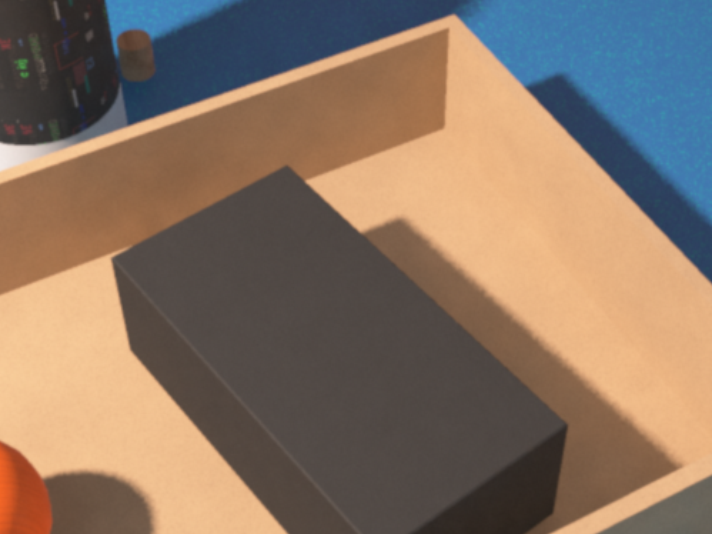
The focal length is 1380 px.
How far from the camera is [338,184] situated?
75.4 cm

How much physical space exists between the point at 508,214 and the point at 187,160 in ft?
0.566

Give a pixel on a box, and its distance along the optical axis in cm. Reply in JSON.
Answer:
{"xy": [340, 390], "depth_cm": 57.4}

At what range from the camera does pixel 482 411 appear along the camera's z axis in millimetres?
566

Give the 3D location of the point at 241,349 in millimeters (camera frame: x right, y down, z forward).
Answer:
(-49, 35, 590)

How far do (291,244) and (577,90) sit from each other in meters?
0.257

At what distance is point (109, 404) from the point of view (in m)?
0.656

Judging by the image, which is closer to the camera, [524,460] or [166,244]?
[524,460]

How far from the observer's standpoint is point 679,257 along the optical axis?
0.617 meters

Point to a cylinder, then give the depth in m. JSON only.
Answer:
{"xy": [136, 54], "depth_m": 0.804}

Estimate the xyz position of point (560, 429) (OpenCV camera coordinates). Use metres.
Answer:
(0.083, 0.066, 0.560)

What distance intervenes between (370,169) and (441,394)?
22.0 centimetres

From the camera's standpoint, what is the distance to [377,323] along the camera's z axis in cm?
59.8

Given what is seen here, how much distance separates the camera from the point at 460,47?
728 mm

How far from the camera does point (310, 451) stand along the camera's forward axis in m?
0.554

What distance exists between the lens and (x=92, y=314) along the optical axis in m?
0.693

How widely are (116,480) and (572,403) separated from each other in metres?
0.215
